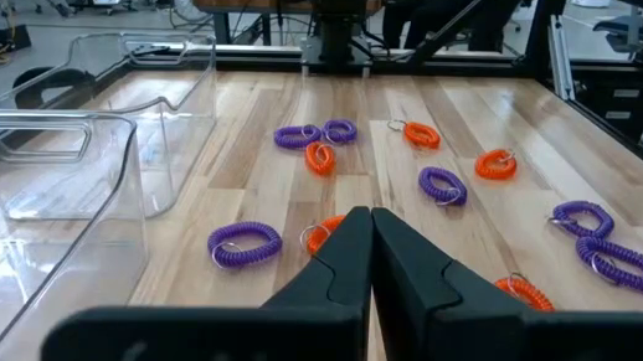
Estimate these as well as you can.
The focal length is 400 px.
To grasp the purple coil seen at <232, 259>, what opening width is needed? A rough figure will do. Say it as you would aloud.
five centimetres

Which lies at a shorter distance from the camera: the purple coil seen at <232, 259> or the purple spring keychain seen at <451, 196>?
the purple coil

